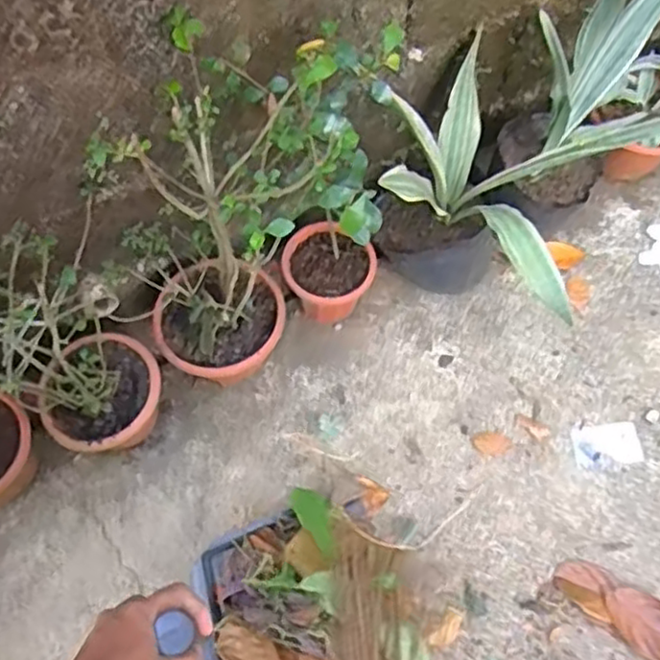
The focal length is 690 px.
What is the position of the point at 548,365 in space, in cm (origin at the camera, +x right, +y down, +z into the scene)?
(37.0, 5.9, 116.8)

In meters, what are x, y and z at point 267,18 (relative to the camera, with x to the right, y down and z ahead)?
(-0.077, -0.381, 0.842)

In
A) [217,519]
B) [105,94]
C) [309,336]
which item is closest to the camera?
[105,94]

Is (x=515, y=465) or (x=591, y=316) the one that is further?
(x=591, y=316)

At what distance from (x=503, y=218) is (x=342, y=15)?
356 mm

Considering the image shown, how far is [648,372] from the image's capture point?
1.158 metres

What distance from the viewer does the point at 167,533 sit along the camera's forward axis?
1.070 meters

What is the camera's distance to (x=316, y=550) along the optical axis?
37.52 inches

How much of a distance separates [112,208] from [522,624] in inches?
33.06

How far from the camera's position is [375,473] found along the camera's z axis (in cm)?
109.5

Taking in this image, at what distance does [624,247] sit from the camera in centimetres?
126.0

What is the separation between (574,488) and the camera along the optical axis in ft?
3.554

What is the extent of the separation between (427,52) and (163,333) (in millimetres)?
588

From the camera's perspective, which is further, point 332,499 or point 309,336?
point 309,336

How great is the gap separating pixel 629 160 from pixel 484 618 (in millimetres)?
855

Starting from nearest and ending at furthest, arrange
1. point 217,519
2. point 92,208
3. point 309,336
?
1. point 92,208
2. point 217,519
3. point 309,336

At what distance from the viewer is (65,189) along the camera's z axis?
899 mm

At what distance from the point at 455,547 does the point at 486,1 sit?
0.813 meters

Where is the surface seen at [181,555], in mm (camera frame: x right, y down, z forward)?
(-228, 347, 1057)

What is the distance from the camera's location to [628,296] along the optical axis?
1.219 meters

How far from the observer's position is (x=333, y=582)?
0.909 m

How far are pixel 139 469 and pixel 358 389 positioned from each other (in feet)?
1.239

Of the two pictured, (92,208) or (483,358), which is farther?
(483,358)
